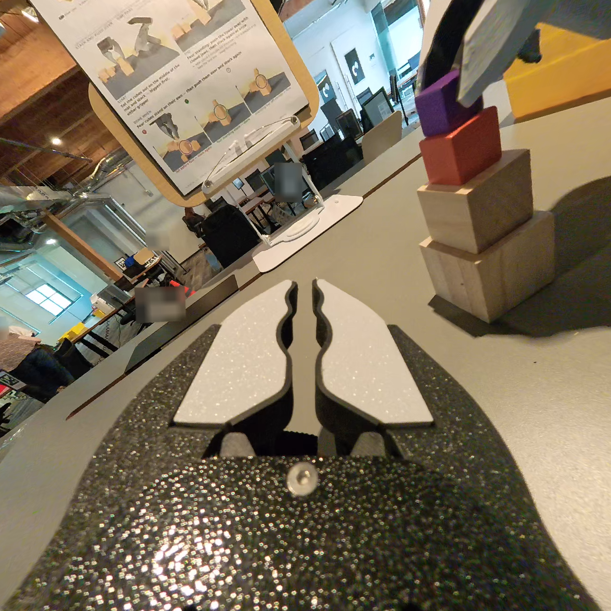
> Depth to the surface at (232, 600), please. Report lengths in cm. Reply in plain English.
In this image, the depth of the surface at (232, 600) is roughly 3.7 centimetres.
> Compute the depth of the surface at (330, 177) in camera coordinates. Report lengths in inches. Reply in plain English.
The surface at (330, 177) has a depth from the camera of 97.7 inches.
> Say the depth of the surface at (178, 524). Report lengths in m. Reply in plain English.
The z-distance from the camera to the surface at (178, 524) is 0.044 metres.
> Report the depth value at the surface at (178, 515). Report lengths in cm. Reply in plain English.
From the viewpoint of this photo, the surface at (178, 515) is 4.5 centimetres away.
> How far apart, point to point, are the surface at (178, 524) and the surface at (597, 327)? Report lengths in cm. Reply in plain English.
The surface at (178, 524) and the surface at (597, 327) are 20.1 centimetres apart.
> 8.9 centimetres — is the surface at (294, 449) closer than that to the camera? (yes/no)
No.
